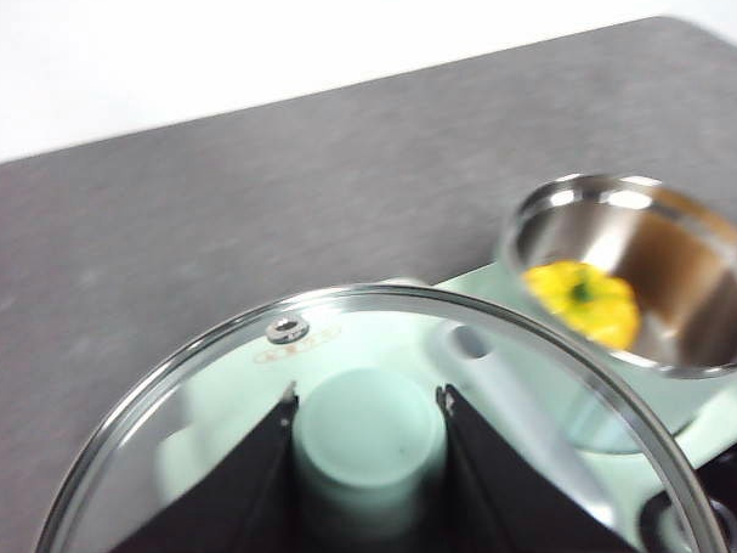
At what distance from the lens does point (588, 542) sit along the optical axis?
2.66 inches

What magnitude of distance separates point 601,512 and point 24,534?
1.129 ft

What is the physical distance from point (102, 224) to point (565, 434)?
0.484 metres

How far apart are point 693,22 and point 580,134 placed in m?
0.468

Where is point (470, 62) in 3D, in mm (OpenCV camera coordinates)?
(145, -304, 785)

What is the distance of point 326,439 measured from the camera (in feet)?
0.320

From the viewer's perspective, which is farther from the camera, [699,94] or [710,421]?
[699,94]

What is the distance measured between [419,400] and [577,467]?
65 millimetres

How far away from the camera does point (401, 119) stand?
0.673 meters

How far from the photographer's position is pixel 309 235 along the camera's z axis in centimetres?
52.6

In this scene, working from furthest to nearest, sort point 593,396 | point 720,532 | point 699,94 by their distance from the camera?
point 699,94 → point 593,396 → point 720,532

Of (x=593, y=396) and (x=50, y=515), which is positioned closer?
(x=50, y=515)

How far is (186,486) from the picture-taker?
146 millimetres

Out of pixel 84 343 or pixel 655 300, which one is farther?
pixel 84 343

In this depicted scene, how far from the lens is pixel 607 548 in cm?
6.7

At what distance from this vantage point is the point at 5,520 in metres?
0.338

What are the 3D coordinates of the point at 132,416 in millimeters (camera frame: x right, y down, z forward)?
(-65, 39, 154)

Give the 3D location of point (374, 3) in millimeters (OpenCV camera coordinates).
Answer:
(7, -319, 646)

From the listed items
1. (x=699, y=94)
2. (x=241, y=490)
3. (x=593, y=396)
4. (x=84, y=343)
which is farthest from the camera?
(x=699, y=94)

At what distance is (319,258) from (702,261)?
0.301 meters

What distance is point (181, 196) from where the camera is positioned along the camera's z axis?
0.550 meters

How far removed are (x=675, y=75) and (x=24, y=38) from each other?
81.2 cm

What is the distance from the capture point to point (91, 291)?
0.464 meters
